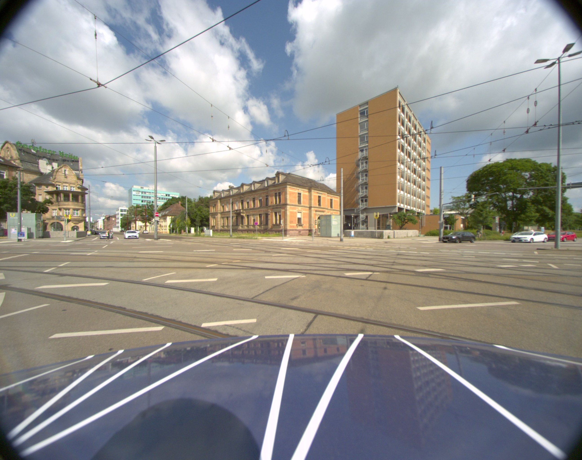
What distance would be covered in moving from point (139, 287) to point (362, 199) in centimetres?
6004

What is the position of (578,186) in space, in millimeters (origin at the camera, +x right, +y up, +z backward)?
(26355, 4179, -18834)

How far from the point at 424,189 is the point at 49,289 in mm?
93077

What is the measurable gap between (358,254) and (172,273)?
446 inches

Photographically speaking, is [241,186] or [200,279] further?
[241,186]

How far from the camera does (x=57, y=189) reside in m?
58.0

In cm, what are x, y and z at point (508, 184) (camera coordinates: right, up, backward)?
(5669, 1234, -5351)

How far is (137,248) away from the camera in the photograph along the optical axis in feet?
56.4

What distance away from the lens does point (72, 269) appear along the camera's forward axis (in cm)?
867

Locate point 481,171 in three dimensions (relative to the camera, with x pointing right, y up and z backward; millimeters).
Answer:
(53280, 17215, -57629)

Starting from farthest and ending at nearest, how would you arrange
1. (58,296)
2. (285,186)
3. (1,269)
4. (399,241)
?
(285,186)
(399,241)
(1,269)
(58,296)

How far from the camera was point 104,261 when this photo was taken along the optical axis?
433 inches

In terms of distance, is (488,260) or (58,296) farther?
(488,260)

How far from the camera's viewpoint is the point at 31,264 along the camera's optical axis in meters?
10.0

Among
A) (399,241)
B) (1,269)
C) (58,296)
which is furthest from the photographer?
(399,241)

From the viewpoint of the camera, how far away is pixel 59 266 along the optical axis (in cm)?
951

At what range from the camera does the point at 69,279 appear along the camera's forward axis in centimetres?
700

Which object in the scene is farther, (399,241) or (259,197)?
(259,197)

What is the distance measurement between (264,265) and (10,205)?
57.7m

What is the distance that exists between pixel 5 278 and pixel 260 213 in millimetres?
42602

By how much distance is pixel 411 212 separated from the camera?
5147cm

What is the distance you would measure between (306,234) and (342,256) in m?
32.2

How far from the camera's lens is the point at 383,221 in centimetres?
5947
